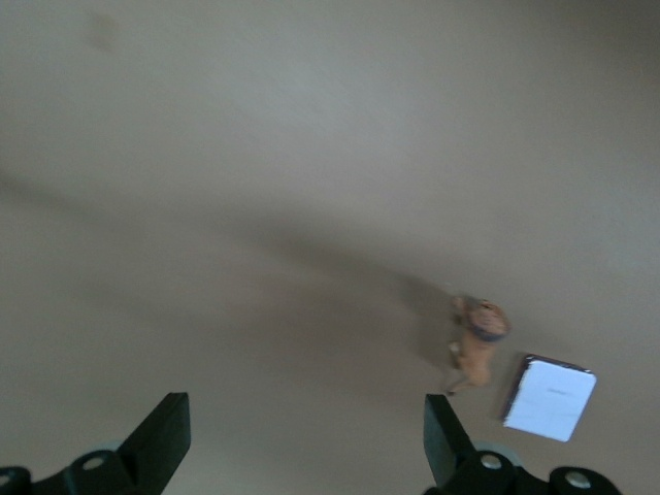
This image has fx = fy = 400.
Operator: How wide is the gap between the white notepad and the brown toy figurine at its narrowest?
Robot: ~4.9 cm
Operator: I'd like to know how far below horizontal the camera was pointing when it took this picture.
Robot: ~77 degrees
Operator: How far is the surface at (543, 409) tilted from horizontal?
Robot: ~3 degrees
